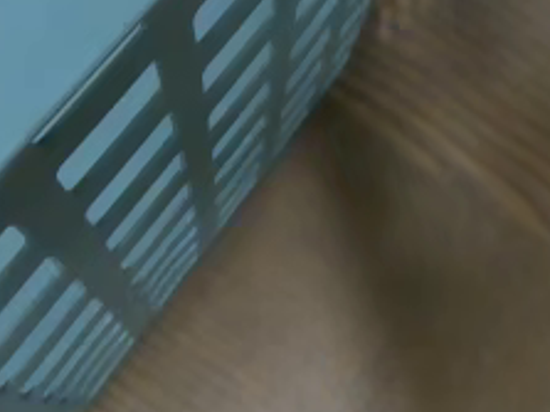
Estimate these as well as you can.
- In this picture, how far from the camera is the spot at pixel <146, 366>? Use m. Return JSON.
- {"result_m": 0.348}
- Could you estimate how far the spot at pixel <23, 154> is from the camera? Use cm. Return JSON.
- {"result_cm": 9.6}
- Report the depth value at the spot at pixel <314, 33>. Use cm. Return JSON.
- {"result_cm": 25.4}
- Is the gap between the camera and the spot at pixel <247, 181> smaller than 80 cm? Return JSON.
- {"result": true}
